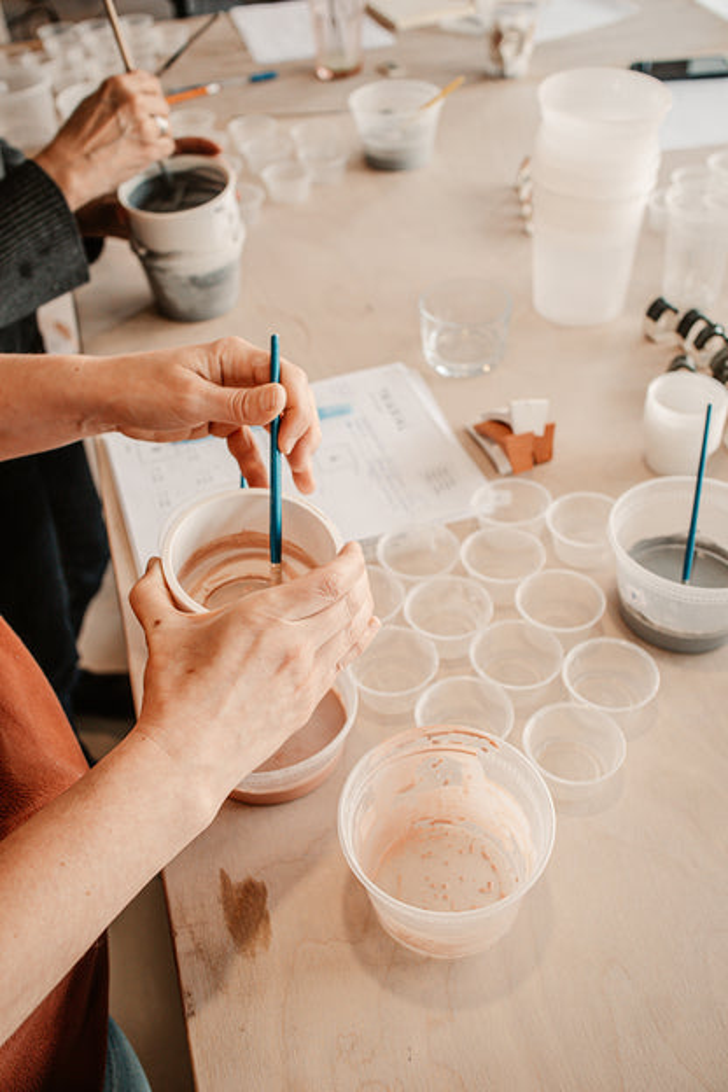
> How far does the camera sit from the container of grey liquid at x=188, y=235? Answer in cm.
94 cm.
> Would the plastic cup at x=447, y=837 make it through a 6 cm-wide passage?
No.
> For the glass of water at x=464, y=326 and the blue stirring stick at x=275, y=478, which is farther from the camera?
The glass of water.
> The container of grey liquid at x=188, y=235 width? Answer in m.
0.09 m.
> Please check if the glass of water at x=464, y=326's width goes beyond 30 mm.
Yes.
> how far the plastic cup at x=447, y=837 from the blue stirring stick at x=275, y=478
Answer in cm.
21 cm.
